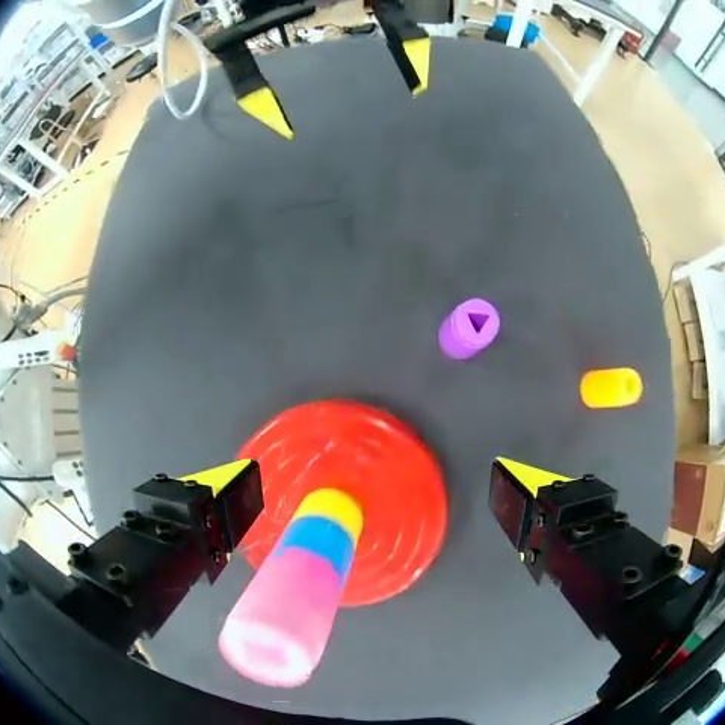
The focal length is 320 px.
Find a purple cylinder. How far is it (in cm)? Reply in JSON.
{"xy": [470, 328], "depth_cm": 19.5}
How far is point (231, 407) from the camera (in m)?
0.240
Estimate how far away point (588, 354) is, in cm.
23.5
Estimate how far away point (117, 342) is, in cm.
25.0
